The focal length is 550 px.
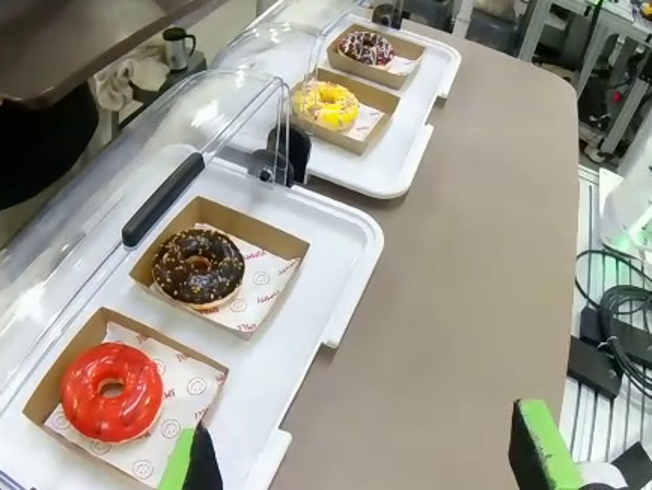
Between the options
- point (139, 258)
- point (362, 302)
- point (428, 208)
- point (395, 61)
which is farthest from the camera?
point (395, 61)

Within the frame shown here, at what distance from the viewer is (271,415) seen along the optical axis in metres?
0.47

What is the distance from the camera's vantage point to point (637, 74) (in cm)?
223.2

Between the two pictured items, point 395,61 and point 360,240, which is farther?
point 395,61

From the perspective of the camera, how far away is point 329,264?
0.59 meters

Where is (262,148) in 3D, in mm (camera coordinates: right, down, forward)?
(-79, -121, 672)

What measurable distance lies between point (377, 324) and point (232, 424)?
18.6 centimetres

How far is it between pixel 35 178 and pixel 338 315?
0.57 meters

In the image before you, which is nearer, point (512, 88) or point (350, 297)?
point (350, 297)

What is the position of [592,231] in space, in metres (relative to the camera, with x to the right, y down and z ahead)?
(0.501, -0.029, 0.944)

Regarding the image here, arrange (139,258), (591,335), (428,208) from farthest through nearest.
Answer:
(591,335) > (428,208) > (139,258)

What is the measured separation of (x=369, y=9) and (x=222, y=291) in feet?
2.28

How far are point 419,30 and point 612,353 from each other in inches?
27.46

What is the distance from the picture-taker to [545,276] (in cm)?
64.4

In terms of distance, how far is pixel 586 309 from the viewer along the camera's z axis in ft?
2.62

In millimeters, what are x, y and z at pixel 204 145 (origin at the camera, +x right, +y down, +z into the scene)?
(-97, -79, 422)

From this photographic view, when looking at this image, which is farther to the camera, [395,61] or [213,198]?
[395,61]

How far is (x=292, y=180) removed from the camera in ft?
2.06

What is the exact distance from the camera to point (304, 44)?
57.0 centimetres

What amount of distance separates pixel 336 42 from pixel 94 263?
65.9 centimetres

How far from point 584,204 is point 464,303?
549 mm

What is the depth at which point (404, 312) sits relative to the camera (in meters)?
0.57

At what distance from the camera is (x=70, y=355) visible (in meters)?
0.45
